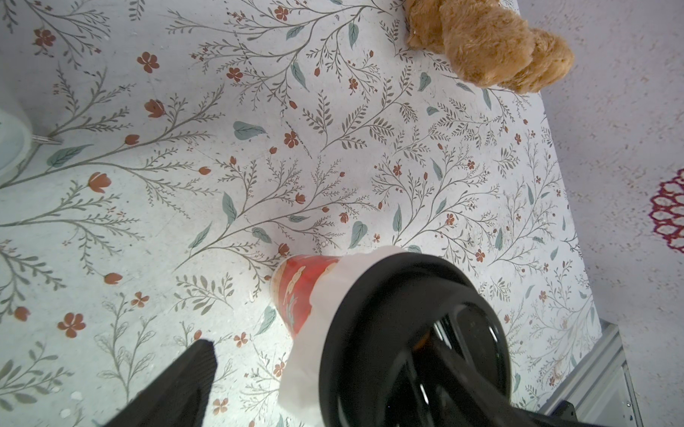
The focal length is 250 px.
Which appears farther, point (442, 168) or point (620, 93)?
point (620, 93)

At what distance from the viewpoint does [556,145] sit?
52.0cm

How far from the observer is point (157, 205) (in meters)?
0.205

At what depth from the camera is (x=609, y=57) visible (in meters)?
0.451

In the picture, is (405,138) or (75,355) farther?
(405,138)

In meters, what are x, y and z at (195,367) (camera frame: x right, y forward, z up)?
(-0.045, 0.075, -0.044)

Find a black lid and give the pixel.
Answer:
(362,328)

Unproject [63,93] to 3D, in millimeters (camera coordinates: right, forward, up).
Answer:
(-219, 180, 89)

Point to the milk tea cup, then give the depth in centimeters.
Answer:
(296, 294), 18.1 centimeters

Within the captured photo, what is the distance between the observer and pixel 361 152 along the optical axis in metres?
0.293

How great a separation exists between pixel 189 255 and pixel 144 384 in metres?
0.102

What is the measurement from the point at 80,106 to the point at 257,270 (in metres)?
0.191

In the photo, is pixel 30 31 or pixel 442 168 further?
pixel 442 168

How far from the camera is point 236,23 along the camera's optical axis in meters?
0.239

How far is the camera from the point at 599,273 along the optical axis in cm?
53.8

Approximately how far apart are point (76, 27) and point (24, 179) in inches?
4.76

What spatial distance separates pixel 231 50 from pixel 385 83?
7.01 inches

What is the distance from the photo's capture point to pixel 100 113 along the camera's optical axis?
0.190 meters

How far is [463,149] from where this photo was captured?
36.2 cm

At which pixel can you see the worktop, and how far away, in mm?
(332,160), 276 mm
